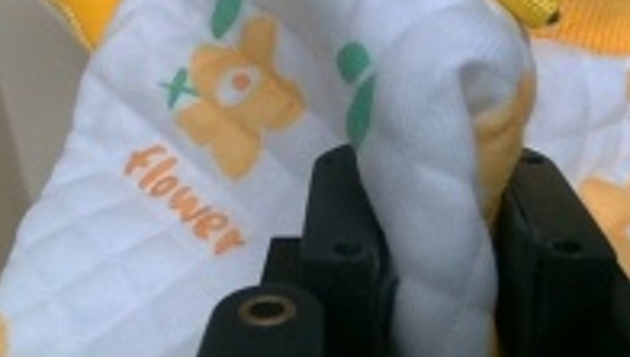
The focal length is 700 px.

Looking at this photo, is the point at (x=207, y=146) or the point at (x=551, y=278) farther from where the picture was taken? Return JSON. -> {"result": "point at (x=207, y=146)"}
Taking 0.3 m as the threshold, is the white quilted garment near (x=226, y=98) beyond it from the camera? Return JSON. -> {"result": false}
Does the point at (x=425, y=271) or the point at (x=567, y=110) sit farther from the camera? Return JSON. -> {"result": "point at (x=567, y=110)"}
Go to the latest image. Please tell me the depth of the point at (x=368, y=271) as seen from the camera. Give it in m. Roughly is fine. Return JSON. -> {"result_m": 0.07}
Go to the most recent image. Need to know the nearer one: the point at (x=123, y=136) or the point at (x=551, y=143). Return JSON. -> {"result": "point at (x=551, y=143)"}
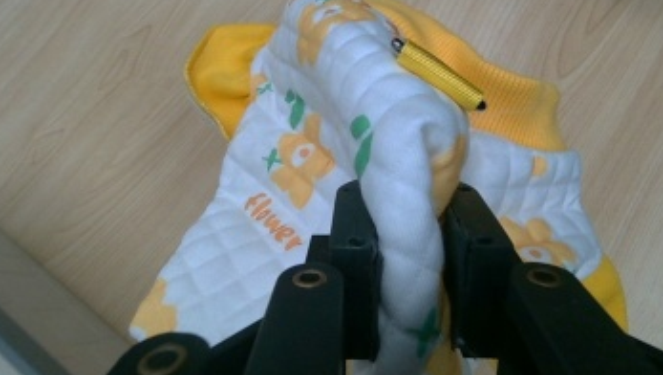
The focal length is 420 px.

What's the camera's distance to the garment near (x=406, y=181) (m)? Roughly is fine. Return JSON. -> {"result_m": 0.08}
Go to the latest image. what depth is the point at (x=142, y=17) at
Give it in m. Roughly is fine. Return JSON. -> {"result_m": 0.32}
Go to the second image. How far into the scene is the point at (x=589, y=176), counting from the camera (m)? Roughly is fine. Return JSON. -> {"result_m": 0.25}
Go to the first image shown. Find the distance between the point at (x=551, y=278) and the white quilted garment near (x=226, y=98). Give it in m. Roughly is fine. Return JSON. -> {"result_m": 0.08}
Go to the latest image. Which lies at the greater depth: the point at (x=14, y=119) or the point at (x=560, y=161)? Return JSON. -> {"result": "point at (x=14, y=119)"}
